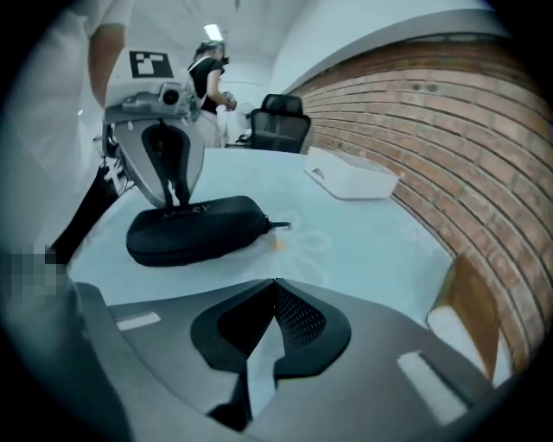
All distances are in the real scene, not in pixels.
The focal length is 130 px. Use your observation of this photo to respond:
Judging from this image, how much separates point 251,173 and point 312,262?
0.953 ft

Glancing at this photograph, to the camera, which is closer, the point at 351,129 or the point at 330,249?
the point at 330,249

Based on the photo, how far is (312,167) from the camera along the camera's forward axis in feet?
1.22

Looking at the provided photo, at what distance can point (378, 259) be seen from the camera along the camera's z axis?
16.2 cm

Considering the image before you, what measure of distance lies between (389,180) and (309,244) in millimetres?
339

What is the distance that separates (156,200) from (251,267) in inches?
4.43

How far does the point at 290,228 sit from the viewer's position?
196mm

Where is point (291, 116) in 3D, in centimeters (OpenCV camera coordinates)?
(11.5, -79.7, 90.0)

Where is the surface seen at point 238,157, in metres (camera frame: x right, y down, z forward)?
(-0.149, -0.223, 0.463)

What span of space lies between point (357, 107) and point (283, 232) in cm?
82.5

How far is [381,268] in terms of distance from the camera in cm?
14.9

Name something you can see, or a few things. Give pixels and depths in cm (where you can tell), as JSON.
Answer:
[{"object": "pale blue tablecloth", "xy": [372, 247], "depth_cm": 18.1}, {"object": "black glasses case", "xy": [197, 226]}]

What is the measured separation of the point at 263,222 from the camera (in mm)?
149

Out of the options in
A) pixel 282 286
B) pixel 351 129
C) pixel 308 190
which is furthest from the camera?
pixel 351 129

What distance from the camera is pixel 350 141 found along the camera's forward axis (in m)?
0.62

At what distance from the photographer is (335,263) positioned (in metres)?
0.15

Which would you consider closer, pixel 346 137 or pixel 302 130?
pixel 346 137

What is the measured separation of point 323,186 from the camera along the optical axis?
32.9 cm
